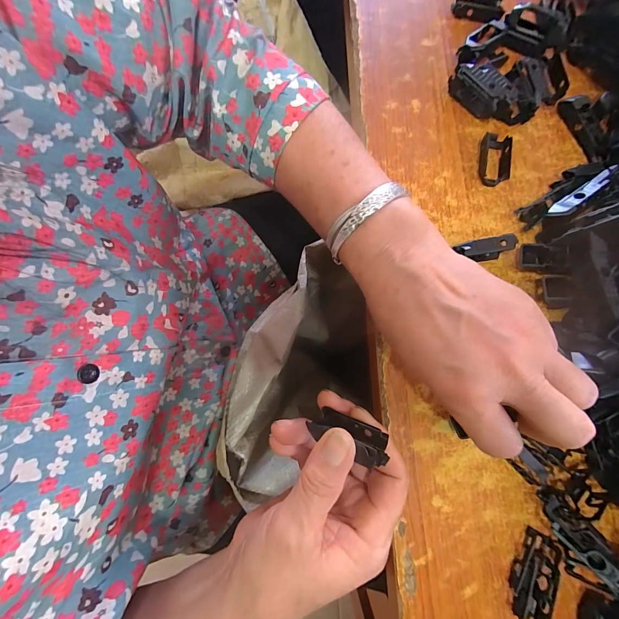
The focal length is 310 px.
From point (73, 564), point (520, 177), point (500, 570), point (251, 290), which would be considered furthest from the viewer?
point (251, 290)

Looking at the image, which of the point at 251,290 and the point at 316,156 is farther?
the point at 251,290

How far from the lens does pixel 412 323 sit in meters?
0.17

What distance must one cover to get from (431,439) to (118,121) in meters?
0.30

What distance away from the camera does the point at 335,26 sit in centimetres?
50.1

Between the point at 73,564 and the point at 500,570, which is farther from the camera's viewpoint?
the point at 500,570

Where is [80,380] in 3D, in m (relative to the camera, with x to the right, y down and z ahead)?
(-0.142, 0.044, 0.189)

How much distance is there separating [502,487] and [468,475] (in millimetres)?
26

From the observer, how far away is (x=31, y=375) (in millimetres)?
166

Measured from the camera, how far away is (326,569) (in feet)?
0.52

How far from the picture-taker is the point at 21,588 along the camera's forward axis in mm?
144

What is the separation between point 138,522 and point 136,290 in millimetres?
182

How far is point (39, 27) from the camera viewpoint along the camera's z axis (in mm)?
138

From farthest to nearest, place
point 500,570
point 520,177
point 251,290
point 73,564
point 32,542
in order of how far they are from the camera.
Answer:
point 251,290 > point 520,177 > point 500,570 > point 73,564 > point 32,542

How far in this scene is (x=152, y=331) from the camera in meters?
0.24

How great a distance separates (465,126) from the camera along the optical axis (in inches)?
11.21

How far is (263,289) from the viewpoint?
0.41 meters

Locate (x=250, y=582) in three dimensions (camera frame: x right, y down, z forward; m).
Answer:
(-0.031, 0.141, 0.159)

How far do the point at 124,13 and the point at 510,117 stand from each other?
0.31 meters

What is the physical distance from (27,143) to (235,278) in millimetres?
250

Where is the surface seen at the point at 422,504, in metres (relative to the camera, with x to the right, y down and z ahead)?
(0.080, 0.138, 0.217)

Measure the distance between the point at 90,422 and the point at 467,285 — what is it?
238 mm

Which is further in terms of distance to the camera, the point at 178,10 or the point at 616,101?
the point at 616,101
